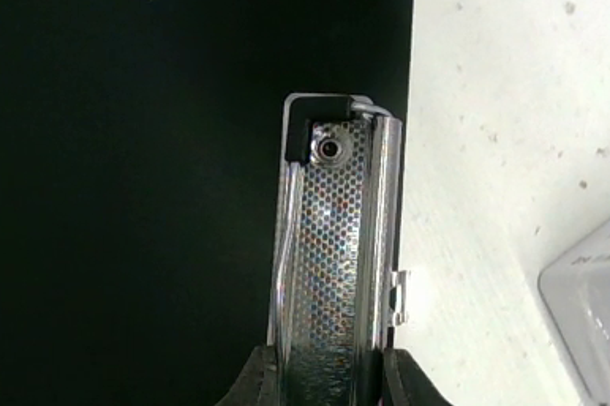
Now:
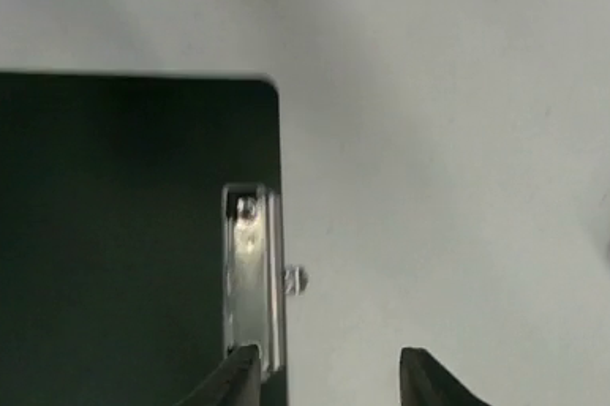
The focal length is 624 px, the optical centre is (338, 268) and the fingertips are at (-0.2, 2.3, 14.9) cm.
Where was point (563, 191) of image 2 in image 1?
[504, 218]
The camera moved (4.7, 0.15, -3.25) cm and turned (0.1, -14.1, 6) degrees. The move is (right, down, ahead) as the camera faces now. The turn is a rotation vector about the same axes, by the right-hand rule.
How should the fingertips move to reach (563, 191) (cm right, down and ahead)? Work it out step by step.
Same point in image 1: (504, 218)
Lens distortion: small
With the camera's turn undone = (504, 218) rotated by (-0.1, 14.1, -6) degrees = (676, 187)
Shift in x = 676 − 563 = 113 px
Pixels from centre = 676 − 338 = 338 px
Depth = (focal length × move right − pixels from centre × move ahead) ÷ shift = (624 × 4.7 − 338 × (-3.25)) ÷ 113 = (2932.8 − (-1098.5)) ÷ 113 = 4031.3 ÷ 113 = 35.7 cm
Right of the camera = (x − centre x) × depth ÷ focal length = (563 − 338) × 35.7 ÷ 624 = 12.9 cm
Down from the camera = (y − centre y) × depth ÷ focal length = (191 − 268) × 35.7 ÷ 624 = -4.4 cm
Offset = (right, down, depth) − fingertips = (12.9, -4.4, 35.7) − (-0.2, 2.3, 14.9) = (13.1, -6.7, 20.8) cm
Between the fingers? no
